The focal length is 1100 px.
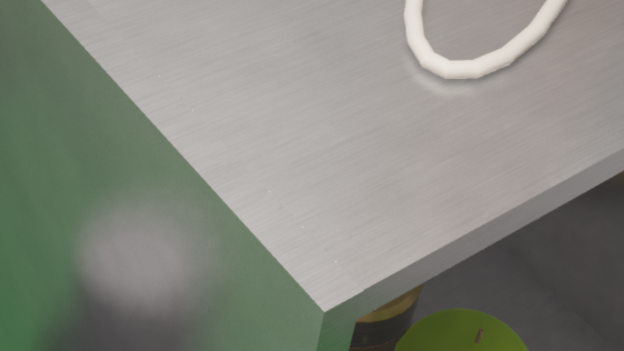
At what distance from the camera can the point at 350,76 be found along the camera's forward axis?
37.0 cm

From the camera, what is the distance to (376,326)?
663mm

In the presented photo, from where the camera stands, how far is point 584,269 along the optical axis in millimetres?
702

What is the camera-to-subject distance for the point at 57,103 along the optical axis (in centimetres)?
40.4

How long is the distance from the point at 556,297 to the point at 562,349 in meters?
0.042

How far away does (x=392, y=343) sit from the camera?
2.255ft

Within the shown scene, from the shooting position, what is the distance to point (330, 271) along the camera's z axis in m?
0.308

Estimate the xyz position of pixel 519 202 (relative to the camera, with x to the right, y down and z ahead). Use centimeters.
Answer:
(6.3, 0.8, 33.8)

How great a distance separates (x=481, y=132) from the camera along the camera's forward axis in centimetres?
35.8

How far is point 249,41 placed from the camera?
37.7cm

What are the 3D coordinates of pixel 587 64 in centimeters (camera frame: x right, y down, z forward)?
(9.6, -3.9, 39.1)

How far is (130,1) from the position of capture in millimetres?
385

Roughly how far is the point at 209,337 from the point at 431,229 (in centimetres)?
9.1

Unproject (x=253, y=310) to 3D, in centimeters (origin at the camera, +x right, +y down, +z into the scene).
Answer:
(-1.8, 4.1, 33.4)
